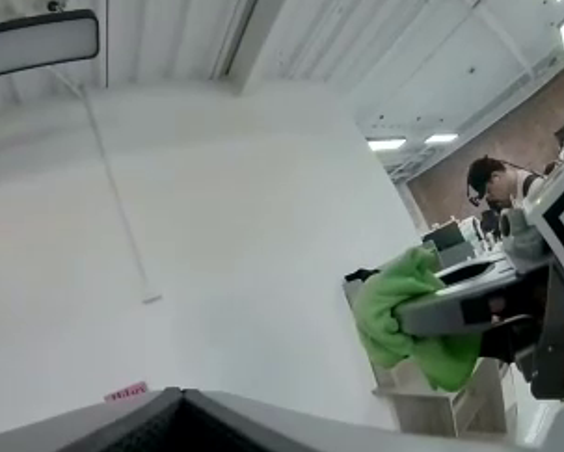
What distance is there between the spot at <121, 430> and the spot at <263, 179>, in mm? 1554
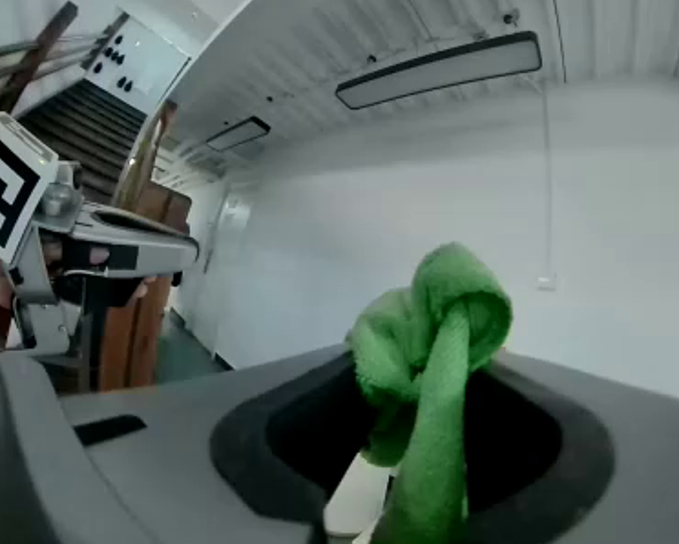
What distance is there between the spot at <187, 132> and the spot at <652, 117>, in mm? 4816
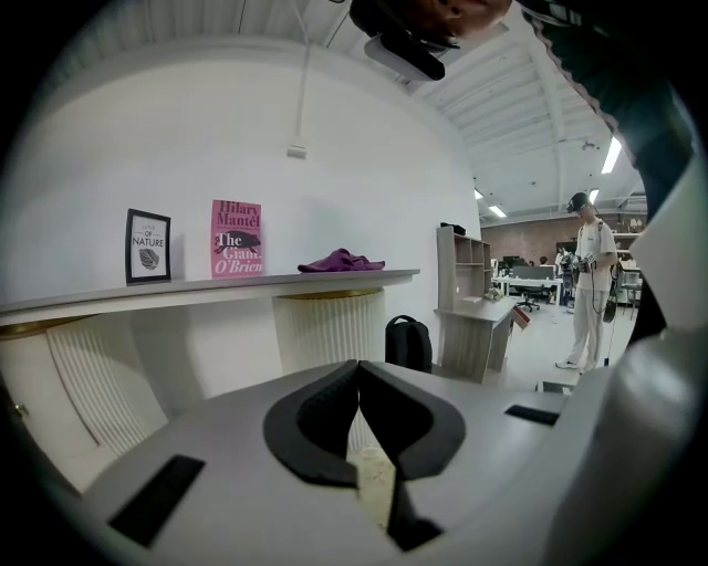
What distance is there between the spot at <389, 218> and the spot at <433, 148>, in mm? 930
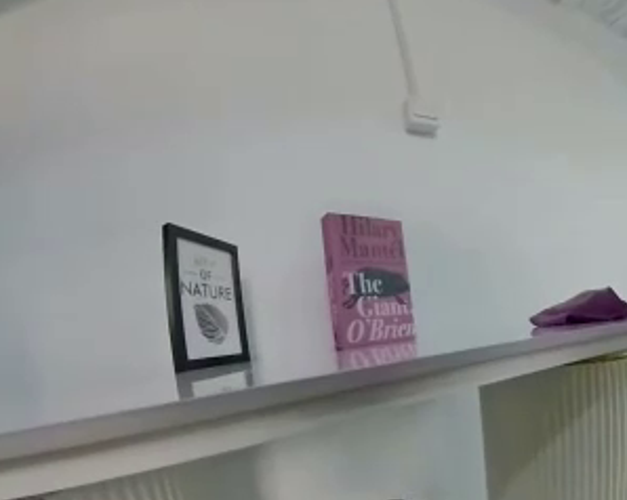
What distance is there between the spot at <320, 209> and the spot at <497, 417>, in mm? 537
